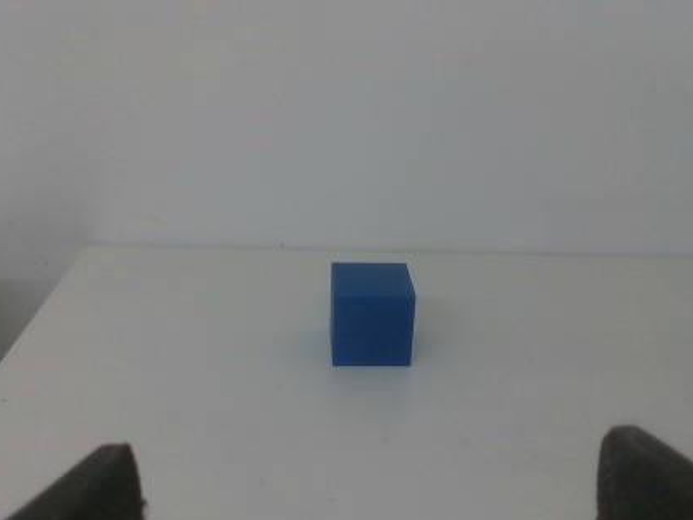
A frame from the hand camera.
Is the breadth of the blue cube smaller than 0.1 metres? Yes.
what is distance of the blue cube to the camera 0.469 metres or so.
